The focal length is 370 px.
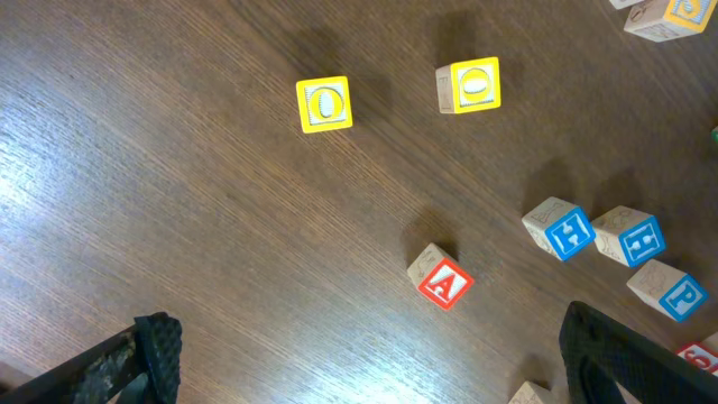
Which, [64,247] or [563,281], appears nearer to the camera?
[64,247]

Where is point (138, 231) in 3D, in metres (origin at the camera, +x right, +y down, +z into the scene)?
(-0.155, 0.020, 0.253)

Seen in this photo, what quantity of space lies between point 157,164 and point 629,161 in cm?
34.5

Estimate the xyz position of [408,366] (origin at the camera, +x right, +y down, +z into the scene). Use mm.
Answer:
(41, 136, 301)

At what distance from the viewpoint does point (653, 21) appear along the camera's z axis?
0.756ft

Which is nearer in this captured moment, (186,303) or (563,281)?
(186,303)

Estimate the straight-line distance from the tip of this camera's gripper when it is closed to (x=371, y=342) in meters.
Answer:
0.213

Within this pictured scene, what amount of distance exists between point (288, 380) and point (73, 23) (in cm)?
28.9

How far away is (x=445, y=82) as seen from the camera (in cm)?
23.2

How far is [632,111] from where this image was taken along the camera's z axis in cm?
26.8

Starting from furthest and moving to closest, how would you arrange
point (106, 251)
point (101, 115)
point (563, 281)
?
1. point (563, 281)
2. point (106, 251)
3. point (101, 115)

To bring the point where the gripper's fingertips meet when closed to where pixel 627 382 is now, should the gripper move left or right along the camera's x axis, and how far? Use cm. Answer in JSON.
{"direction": "right", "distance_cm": 5.2}

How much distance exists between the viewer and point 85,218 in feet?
0.813

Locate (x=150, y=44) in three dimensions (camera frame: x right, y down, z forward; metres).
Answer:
(-0.131, -0.099, 0.226)

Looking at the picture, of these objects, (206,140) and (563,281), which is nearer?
(206,140)

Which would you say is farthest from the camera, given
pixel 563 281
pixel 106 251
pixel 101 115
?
pixel 563 281

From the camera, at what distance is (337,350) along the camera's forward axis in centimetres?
29.1

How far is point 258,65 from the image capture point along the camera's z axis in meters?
0.236

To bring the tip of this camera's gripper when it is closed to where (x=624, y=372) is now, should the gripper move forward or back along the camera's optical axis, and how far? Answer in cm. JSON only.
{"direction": "back", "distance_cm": 2.6}

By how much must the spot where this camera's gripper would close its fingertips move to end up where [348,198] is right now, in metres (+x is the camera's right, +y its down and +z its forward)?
(-0.007, -0.037, 0.167)

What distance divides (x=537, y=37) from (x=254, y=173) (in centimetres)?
21.7

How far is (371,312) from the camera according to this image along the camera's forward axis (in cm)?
28.6

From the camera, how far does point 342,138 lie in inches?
9.92

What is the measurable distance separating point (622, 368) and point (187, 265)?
0.856 ft

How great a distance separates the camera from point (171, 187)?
0.248m

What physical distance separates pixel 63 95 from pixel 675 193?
44.8cm

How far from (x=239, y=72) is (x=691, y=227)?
37.1 cm
